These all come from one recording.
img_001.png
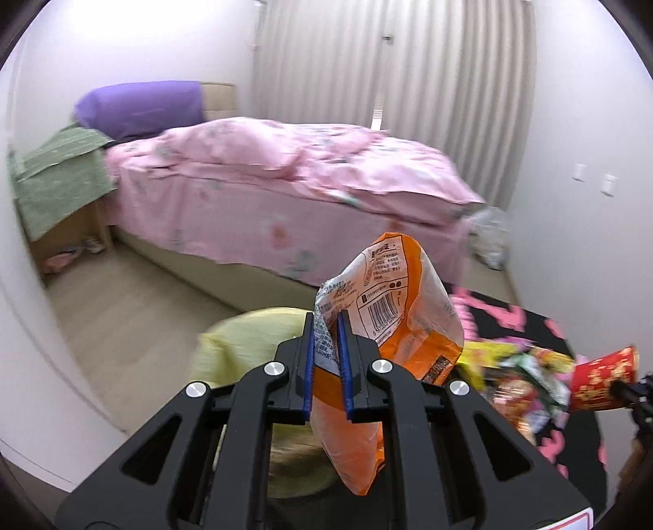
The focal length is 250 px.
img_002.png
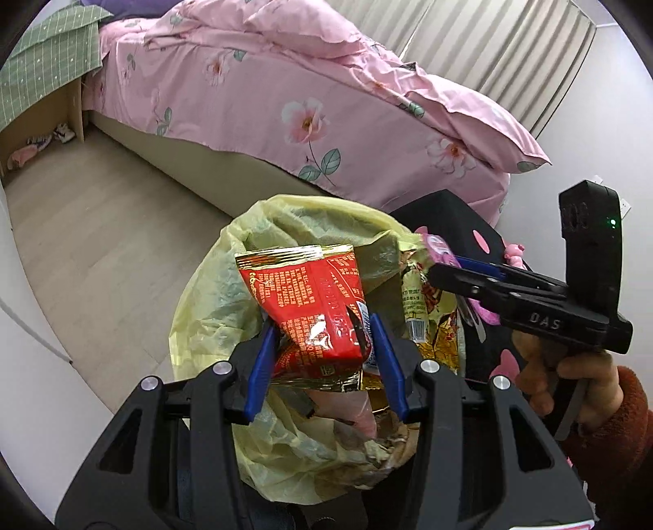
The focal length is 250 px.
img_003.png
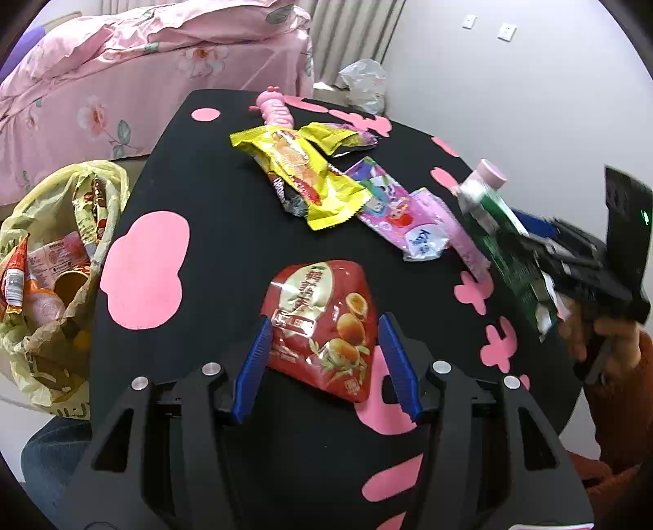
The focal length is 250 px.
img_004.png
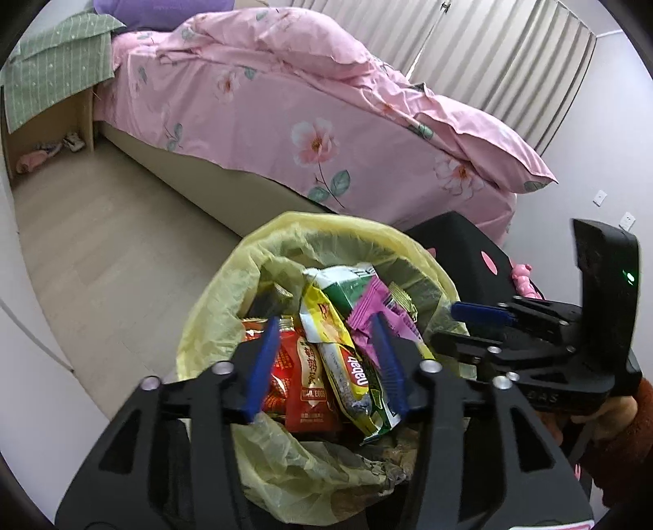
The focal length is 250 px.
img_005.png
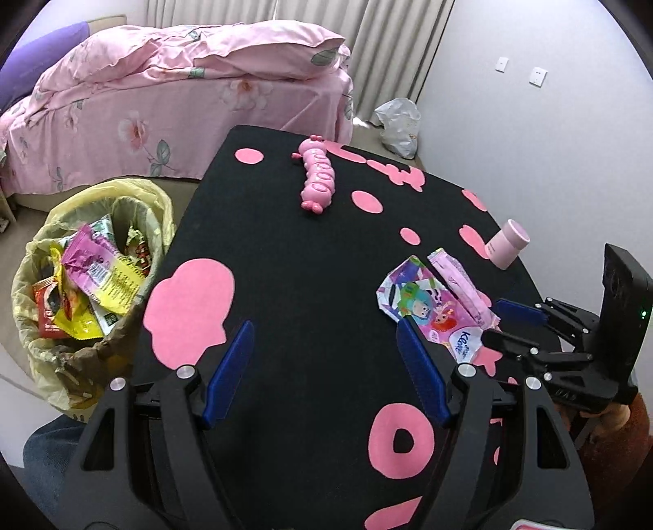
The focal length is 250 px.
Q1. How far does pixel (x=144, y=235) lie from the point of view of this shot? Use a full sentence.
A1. Along the camera's viewing axis, pixel (x=144, y=235) is 23.0cm out.

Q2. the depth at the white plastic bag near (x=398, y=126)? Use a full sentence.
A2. From the lens, the white plastic bag near (x=398, y=126) is about 153.8cm away.

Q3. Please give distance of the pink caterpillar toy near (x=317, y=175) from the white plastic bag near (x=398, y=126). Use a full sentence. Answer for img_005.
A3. The actual distance between the pink caterpillar toy near (x=317, y=175) and the white plastic bag near (x=398, y=126) is close to 161.2cm.

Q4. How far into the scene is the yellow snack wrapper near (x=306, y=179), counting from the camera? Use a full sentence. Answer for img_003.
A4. Relative to the camera, the yellow snack wrapper near (x=306, y=179) sits at a depth of 19.9cm.

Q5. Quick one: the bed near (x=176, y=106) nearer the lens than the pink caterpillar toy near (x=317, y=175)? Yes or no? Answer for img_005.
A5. No.

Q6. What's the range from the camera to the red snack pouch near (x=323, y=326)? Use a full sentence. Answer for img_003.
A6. From where the picture was taken, the red snack pouch near (x=323, y=326) is about 11.7cm away.

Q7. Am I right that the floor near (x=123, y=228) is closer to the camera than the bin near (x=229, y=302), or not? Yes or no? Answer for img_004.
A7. No.

